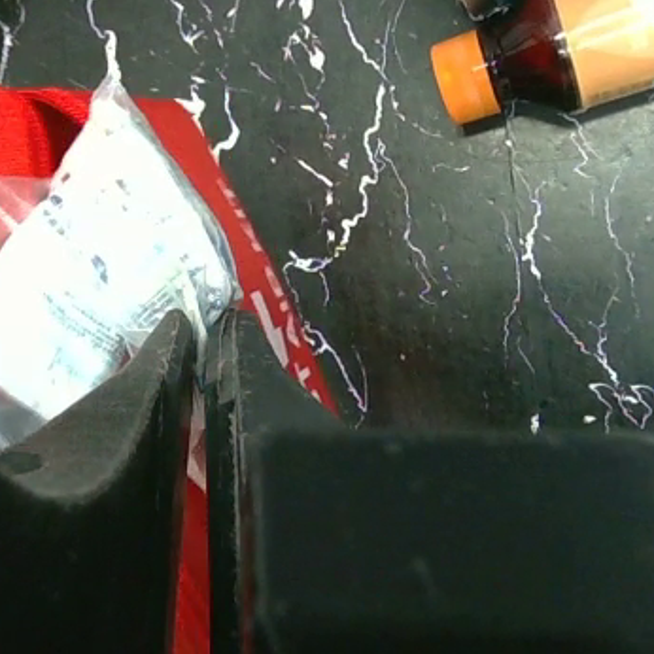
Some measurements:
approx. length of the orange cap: 1.1 inches
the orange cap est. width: 0.6 inches
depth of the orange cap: 9.4 inches
